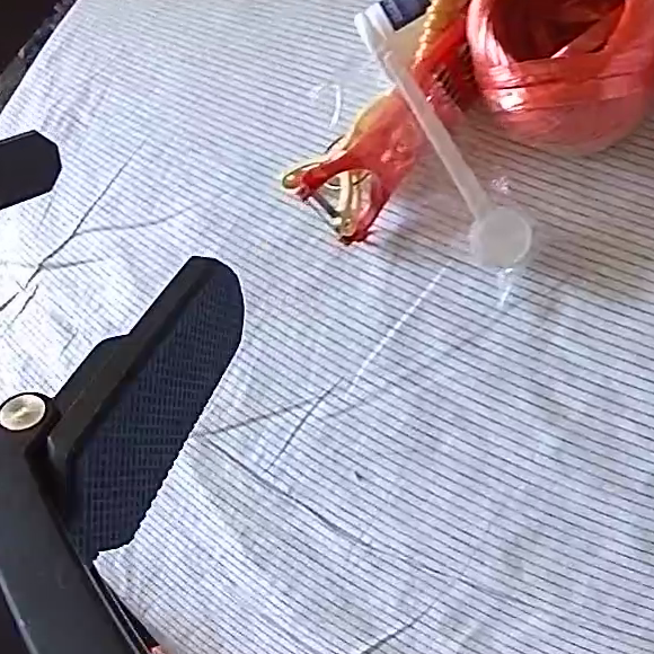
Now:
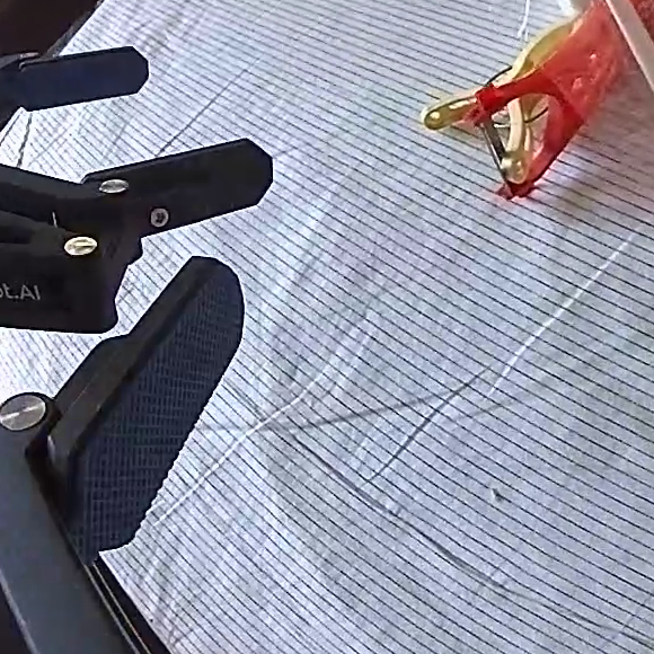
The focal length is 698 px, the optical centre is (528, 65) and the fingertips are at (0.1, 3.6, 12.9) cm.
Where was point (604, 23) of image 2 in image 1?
[402, 107]
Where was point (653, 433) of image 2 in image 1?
[466, 424]
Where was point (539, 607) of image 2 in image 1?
[397, 560]
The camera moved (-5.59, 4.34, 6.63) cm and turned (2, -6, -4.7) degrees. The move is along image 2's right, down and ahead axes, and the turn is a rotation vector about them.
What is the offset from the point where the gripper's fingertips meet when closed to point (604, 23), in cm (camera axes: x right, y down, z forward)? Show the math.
In image 1: (402, 107)
Lens distortion: small
Without the rotation = (402, 107) rotated by (-2, 6, 4.7) degrees = (472, 123)
Disparity in x = 472 − 604 = -132 px
Pixels from centre = 472 − 528 = -56 px
Depth = (focal length × move right − pixels from centre × move ahead) / disparity = (698 × (-5.59) − (-56) × 6.63) / (-132) = (-3901.82 − (-371.28)) / (-132) = -3530.54 / (-132) = 26.7 cm
Right of the camera = (x − centre x) × depth / focal length = (604 − 528) × 26.7 / 698 = 2.9 cm
Down from the camera = (y − centre y) × depth / focal length = (23 − 65) × 26.7 / 698 = -1.6 cm
Offset = (right, down, depth) − fingertips = (2.9, -1.6, 26.7) − (0.1, 3.6, 12.9) = (2.8, -5.2, 13.8) cm
Would closing now pinch that exact spot? no
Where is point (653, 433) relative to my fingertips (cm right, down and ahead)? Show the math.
In image 1: (466, 424)
Lens distortion: too large to triangulate
Estimated depth ≈ 21.9 cm
Right of the camera ≈ 4.4 cm
Down from the camera ≈ 13.0 cm
Offset = (right, down, depth) − fingertips = (4.4, 13.0, 21.9) − (0.1, 3.6, 12.9) = (4.3, 9.4, 9.0) cm
Would closing now pinch that exact spot? no
